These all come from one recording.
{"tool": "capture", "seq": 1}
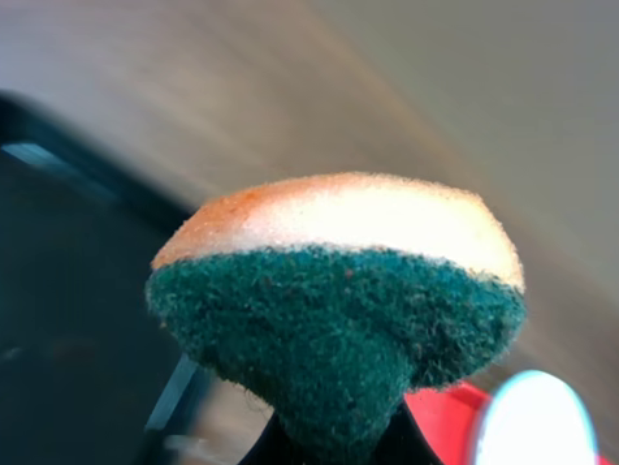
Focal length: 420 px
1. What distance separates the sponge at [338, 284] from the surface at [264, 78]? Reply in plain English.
Approximately 0.354 meters.
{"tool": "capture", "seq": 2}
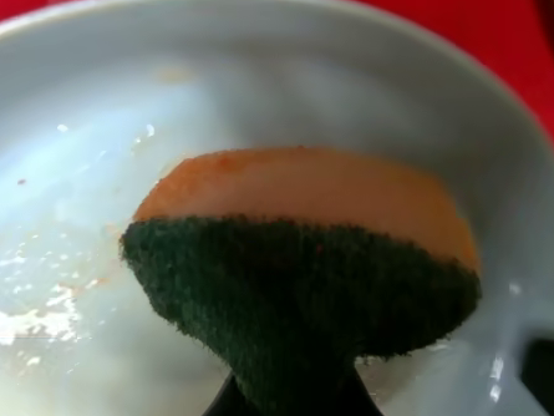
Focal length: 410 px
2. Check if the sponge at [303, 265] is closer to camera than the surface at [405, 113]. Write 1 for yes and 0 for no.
1
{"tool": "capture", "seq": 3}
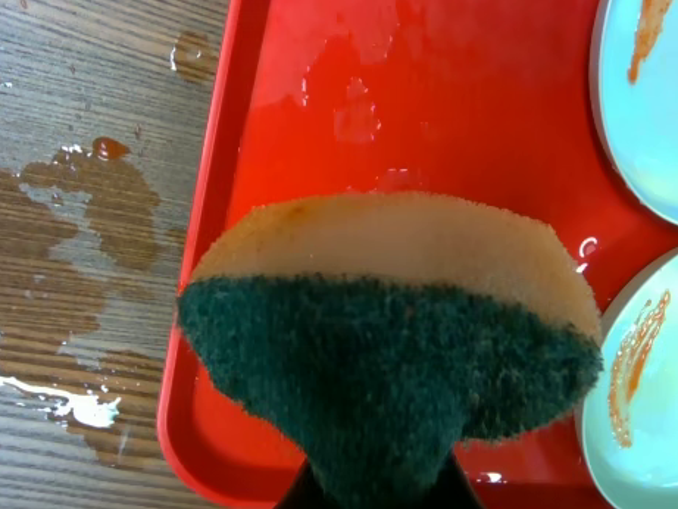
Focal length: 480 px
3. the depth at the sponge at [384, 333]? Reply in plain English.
It's about 0.065 meters away.
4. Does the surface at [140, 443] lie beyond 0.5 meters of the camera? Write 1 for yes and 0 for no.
0
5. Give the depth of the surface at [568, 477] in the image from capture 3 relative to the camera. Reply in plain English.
I'd estimate 0.270 meters.
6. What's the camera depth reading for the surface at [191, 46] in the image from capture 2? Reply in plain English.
I'd estimate 0.081 meters.
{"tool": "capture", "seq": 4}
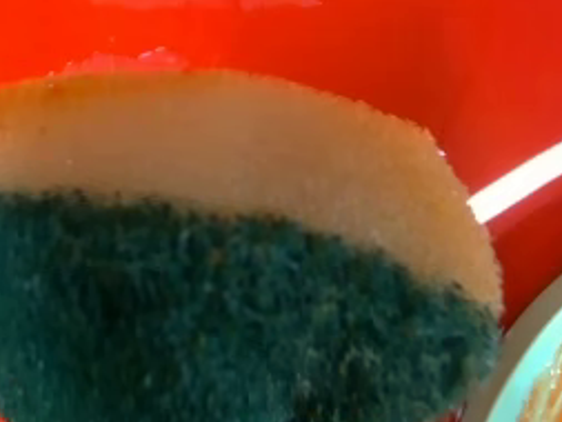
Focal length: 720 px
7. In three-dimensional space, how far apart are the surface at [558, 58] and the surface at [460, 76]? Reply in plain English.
I get 0.033 meters.
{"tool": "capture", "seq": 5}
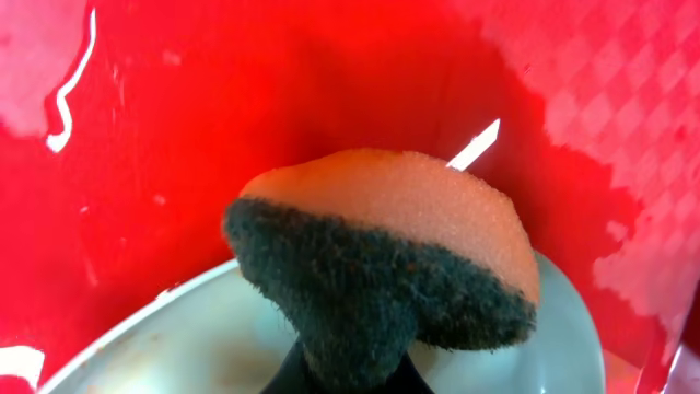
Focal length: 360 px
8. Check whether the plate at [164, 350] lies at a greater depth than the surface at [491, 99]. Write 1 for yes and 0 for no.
0
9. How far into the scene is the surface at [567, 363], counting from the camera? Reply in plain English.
Around 0.121 meters.
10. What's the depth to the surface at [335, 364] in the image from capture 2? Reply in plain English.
About 0.068 meters.
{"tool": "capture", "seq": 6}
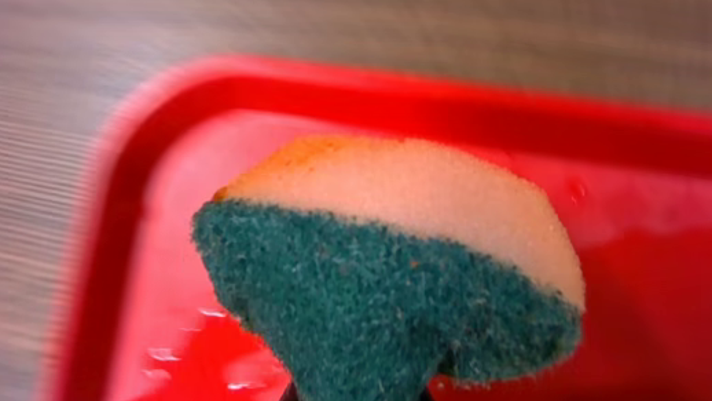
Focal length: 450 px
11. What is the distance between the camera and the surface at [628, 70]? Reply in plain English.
Roughly 0.140 meters from the viewpoint.
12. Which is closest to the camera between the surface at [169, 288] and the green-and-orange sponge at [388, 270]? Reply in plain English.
The green-and-orange sponge at [388, 270] is nearer the lens.
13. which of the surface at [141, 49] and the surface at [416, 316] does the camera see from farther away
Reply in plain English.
The surface at [141, 49] is deeper.
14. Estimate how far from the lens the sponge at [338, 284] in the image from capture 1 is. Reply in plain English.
It's about 0.059 meters away.
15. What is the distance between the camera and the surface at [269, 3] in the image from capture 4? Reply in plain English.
I'd say 0.195 meters.
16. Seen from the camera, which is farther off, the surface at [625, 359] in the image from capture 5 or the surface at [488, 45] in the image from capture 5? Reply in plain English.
The surface at [625, 359] in the image from capture 5 lies farther out.
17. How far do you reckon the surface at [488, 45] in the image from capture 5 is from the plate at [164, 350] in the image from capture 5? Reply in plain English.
About 0.112 meters.
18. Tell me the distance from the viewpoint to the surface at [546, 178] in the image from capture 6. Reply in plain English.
Looks like 0.136 meters.
